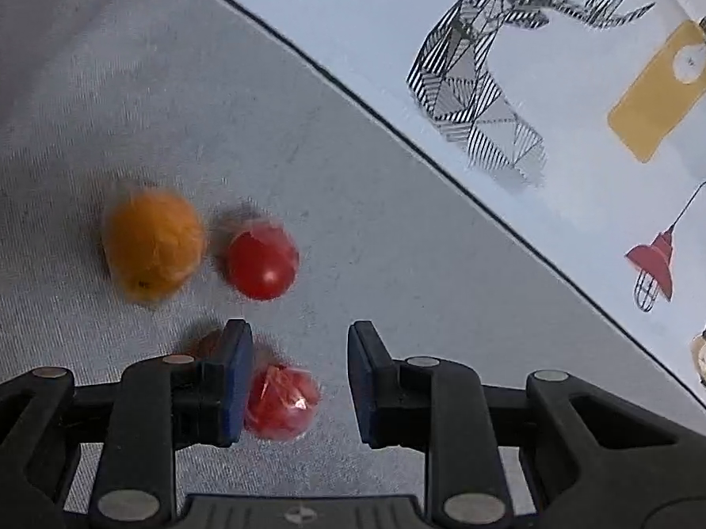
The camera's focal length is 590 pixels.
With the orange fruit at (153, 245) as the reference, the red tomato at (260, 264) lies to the right in the picture.
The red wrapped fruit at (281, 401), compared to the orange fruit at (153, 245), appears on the right side in the image.
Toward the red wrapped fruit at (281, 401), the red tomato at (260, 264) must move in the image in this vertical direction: down.
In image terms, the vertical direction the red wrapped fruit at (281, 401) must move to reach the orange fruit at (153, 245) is up.
